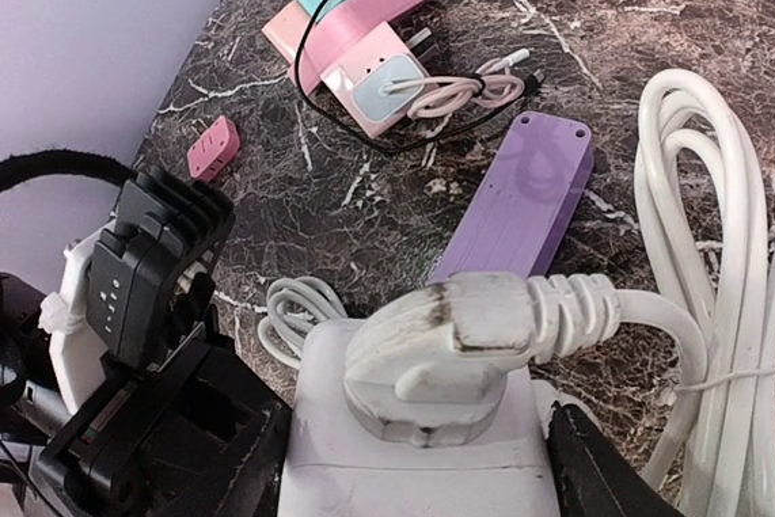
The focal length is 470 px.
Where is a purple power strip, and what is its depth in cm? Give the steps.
Pixel: (513, 224)
Opposite edges: (478, 188), (563, 234)
Apparent span = sqrt((563 - 478)^2 + (234 - 188)^2) = 97 px
Actual span: about 5.4 cm
Depth = focal length * actual span / apparent span = 470 * 5.4 / 97 = 26.2 cm
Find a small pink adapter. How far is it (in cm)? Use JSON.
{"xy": [219, 145], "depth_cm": 44.5}
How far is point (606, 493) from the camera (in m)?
0.063
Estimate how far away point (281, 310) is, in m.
0.341
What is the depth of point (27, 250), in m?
0.477
